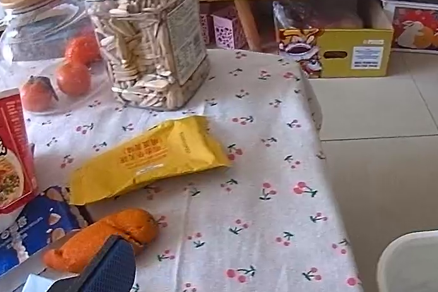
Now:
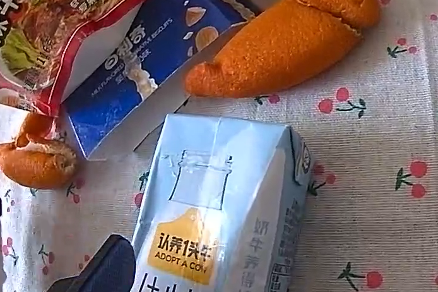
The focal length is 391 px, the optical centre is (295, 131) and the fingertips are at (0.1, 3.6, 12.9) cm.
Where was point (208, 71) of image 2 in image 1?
[55, 255]
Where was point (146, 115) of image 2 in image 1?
[21, 272]
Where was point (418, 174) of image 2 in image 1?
out of view
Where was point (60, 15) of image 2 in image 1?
out of view
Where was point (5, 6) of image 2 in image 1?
out of view
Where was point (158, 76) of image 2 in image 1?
[29, 251]
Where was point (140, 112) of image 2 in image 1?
[17, 269]
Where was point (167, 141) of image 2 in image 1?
[28, 288]
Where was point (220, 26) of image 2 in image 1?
[66, 229]
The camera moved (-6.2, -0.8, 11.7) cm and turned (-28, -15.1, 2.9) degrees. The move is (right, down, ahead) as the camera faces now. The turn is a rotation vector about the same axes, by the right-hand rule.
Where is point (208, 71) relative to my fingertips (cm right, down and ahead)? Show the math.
Match in image 1: (55, 255)
Lens distortion: too large to triangulate
Depth ≈ 15.1 cm
Right of the camera = (x - centre x) * depth / focal length = (208 - 295) * 15.1 / 391 = -3.4 cm
Down from the camera = (y - centre y) * depth / focal length = (71 - 131) * 15.1 / 391 = -2.3 cm
Offset = (right, down, depth) - fingertips = (-3.4, -2.3, 15.1) - (0.1, 3.6, 12.9) = (-3.5, -5.9, 2.2) cm
Between the fingers? no
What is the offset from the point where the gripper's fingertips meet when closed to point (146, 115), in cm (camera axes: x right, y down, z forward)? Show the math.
Match in image 1: (21, 272)
Lens distortion: too large to triangulate
Depth ≈ 16.5 cm
Right of the camera ≈ -6.6 cm
Down from the camera ≈ -0.7 cm
Offset = (right, down, depth) - fingertips = (-6.6, -0.7, 16.5) - (0.1, 3.6, 12.9) = (-6.7, -4.3, 3.6) cm
Between the fingers? no
